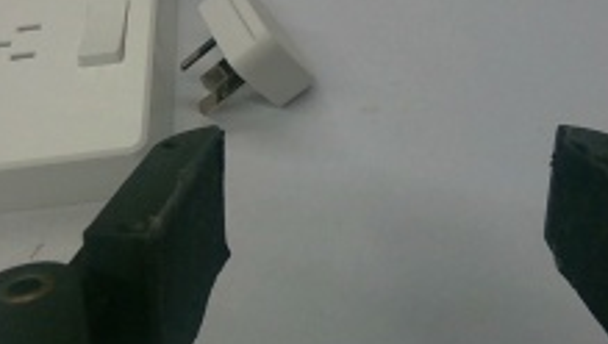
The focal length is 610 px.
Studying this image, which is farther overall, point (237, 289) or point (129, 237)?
point (237, 289)

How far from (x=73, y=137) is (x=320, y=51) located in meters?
0.091

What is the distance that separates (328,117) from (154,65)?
0.196 ft

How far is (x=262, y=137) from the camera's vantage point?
0.203 m

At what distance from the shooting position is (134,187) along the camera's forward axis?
8.2 centimetres

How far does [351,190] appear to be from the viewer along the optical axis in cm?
19.0

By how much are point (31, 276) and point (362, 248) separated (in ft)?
0.392

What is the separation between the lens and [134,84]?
18.8cm

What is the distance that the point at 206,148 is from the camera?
9.3 cm

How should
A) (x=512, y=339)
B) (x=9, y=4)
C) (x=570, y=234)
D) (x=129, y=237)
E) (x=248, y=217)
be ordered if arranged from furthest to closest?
1. (x=9, y=4)
2. (x=248, y=217)
3. (x=512, y=339)
4. (x=570, y=234)
5. (x=129, y=237)

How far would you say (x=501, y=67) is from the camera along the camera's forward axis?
209 millimetres

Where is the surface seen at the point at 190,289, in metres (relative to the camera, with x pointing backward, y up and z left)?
(-0.082, -0.016, 0.015)

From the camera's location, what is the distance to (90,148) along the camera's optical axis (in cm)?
17.8

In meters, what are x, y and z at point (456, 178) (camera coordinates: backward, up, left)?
(-0.188, -0.002, -0.048)

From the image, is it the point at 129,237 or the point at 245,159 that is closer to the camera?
the point at 129,237

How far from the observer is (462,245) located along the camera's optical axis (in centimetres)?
17.7

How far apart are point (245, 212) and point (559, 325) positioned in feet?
0.313

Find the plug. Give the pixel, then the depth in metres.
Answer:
(251, 56), 0.182 metres
